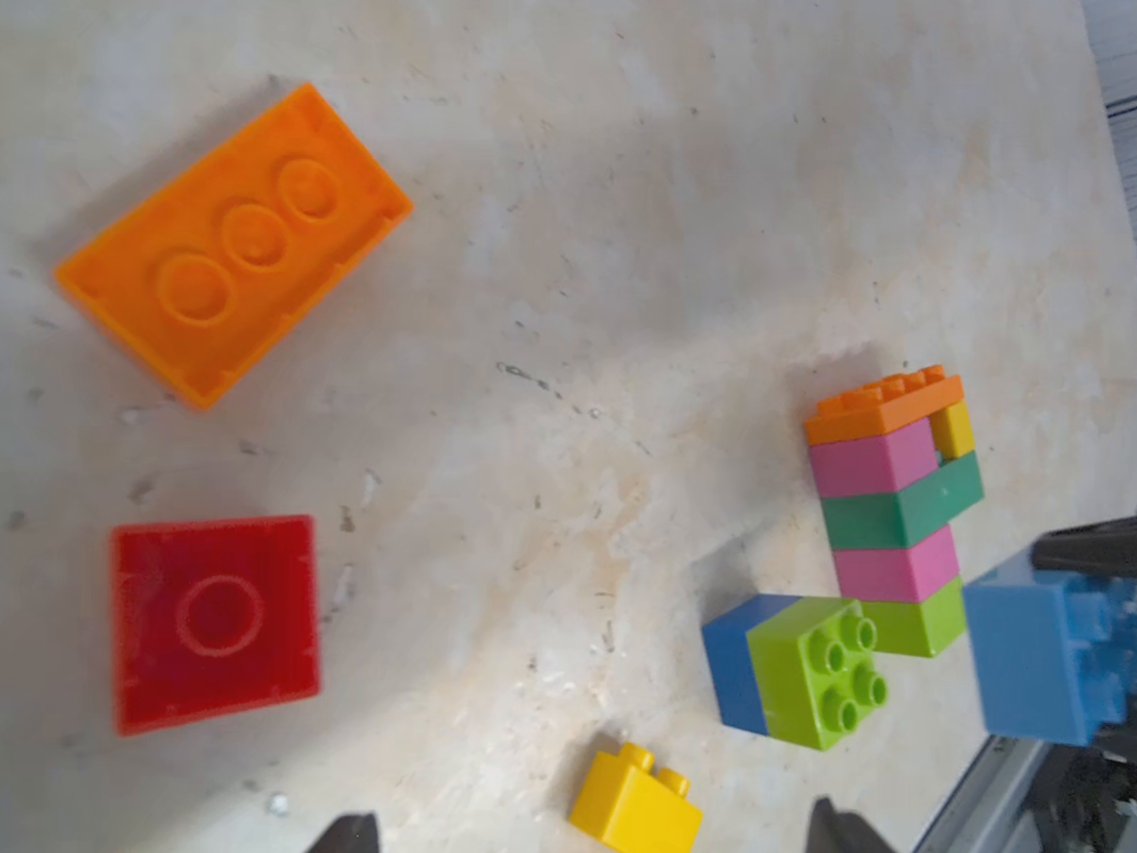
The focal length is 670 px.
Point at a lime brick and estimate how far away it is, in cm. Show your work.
Location: (812, 660)
Opposite edges: (758, 686), (873, 660)
Span in the image = sqrt((873 - 758)^2 + (686 - 660)^2) = 118 px
Real span: about 3.5 cm
Distance = focal length * real span / span in the image = 670 * 3.5 / 118 = 19.9 cm
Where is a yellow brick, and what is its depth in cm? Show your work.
Location: (632, 810)
Opposite edges: (587, 775), (694, 836)
Span in the image = sqrt((694 - 587)^2 + (836 - 775)^2) = 123 px
Real span: about 3.4 cm
Distance = focal length * real span / span in the image = 670 * 3.4 / 123 = 18.5 cm
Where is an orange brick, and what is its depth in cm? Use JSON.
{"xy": [227, 257], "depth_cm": 13.0}
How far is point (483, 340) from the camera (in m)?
0.175
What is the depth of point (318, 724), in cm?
14.3
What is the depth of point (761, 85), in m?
0.256
